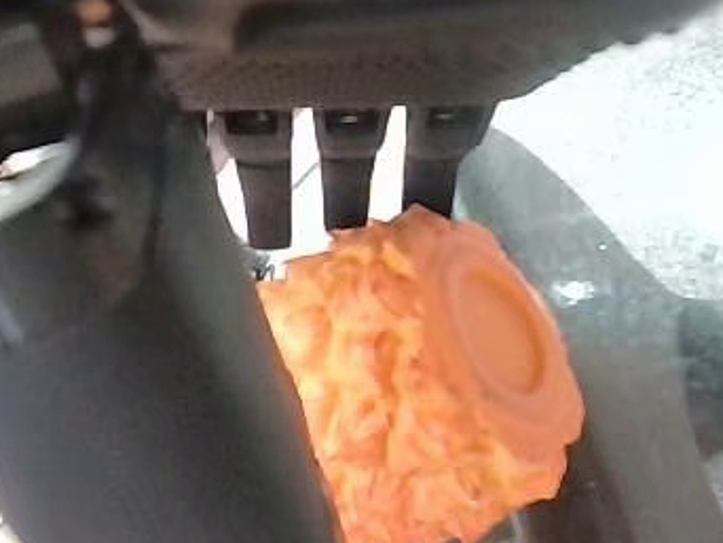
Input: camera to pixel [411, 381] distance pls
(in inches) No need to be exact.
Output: approx. 4 inches
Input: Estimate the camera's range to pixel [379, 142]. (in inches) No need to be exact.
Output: approx. 5 inches
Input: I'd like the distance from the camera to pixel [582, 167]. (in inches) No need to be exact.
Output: approx. 7 inches
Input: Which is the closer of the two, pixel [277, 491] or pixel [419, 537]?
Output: pixel [277, 491]
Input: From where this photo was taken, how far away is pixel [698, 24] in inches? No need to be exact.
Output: approx. 7 inches
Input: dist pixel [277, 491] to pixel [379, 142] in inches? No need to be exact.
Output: approx. 3 inches
